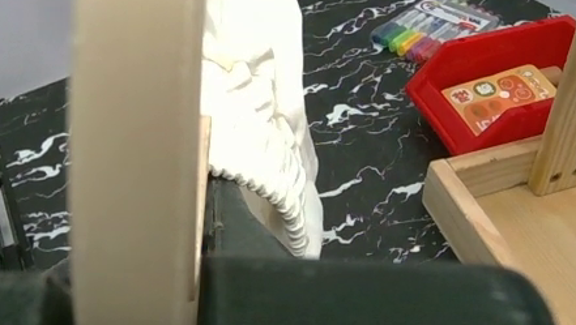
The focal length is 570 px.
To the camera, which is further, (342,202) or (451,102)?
(451,102)

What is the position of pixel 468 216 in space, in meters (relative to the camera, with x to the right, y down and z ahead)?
(0.140, 0.041, 0.471)

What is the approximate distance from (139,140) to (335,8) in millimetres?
785

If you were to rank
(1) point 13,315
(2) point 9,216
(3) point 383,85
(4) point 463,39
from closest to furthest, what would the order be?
(1) point 13,315 → (2) point 9,216 → (4) point 463,39 → (3) point 383,85

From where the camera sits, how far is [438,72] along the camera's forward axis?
1.985 ft

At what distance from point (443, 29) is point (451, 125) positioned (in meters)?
0.211

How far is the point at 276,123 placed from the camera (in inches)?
6.14

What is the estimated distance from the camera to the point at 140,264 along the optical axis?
40mm

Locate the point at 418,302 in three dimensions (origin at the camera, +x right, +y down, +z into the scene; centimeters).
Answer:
(0.7, 0.8, 3.5)

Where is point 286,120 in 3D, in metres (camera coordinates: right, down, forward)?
(-0.001, -0.012, 0.162)

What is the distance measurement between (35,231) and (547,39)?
56.0cm

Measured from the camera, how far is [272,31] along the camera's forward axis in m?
0.166

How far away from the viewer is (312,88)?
67.1 cm

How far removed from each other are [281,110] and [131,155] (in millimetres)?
125

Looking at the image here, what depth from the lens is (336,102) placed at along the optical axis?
65.2 cm

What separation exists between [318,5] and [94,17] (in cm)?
79.0

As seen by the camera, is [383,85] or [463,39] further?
[383,85]

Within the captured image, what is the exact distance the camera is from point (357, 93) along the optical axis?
0.663 metres

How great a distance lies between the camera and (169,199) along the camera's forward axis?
39 millimetres

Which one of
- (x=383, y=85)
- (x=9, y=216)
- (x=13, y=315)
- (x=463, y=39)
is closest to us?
(x=13, y=315)

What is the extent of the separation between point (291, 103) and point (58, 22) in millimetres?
641

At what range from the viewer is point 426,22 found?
737 millimetres
